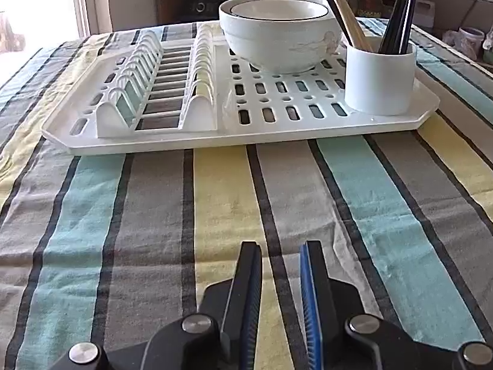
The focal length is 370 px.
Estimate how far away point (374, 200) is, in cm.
26.0
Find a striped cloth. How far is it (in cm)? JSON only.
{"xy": [18, 250], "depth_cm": 20.1}
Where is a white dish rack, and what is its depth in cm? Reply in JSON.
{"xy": [153, 95], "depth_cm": 38.4}
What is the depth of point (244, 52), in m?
0.408
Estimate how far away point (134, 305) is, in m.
0.181
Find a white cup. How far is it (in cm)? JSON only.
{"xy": [377, 81], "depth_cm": 32.5}
